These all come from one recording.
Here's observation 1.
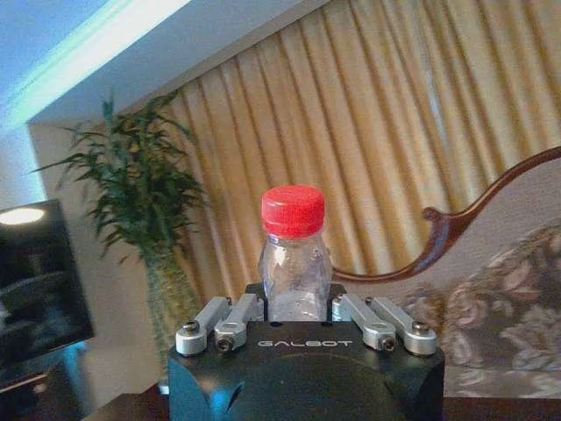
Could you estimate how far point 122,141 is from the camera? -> I'd estimate 215 cm.
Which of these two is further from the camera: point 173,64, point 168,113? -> Farther: point 168,113
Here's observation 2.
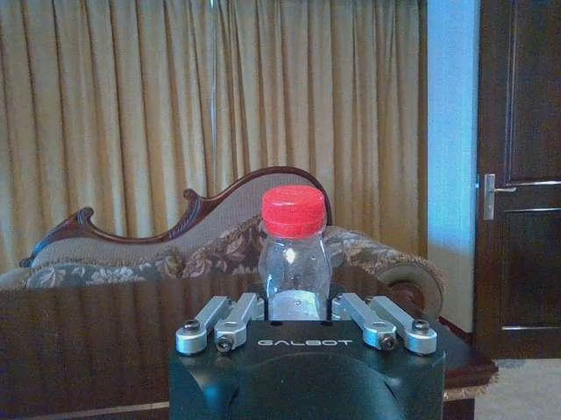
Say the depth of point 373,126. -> Point 373,126 sits about 255 cm away.
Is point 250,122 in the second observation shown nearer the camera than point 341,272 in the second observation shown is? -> Nope.
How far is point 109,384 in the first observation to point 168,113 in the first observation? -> About 208 cm, straight-line.
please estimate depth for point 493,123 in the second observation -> I'd say 168 cm.
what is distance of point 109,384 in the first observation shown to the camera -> Roughly 245 cm.
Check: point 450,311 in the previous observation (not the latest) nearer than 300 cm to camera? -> Yep.
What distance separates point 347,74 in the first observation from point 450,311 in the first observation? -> My estimate is 151 cm.
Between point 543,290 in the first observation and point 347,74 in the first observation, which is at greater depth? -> That's point 347,74 in the first observation.
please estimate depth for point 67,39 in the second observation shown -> I'd estimate 220 cm.
